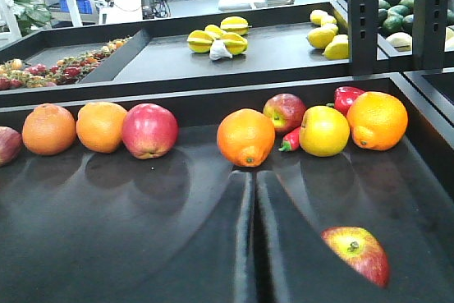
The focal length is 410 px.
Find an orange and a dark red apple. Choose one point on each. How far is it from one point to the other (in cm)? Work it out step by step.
Orange: at (245, 136), depth ≈ 63.8 cm
Dark red apple: at (357, 253), depth ≈ 37.3 cm
Gap across the image ≈ 13.8 cm
Depth gap = 63.8 - 37.3 = 26.5 cm
Total distance = √(gap across the image² + depth gap²) = √(13.8² + 26.5²) = 29.9 cm
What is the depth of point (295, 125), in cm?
73.3
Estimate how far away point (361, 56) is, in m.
0.813
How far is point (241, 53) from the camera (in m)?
1.272
